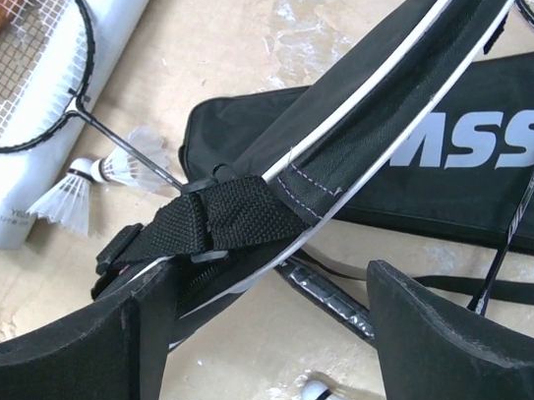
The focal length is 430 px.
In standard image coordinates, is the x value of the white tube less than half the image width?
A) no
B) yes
B
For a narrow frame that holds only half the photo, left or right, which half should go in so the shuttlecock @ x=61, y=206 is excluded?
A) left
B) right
B
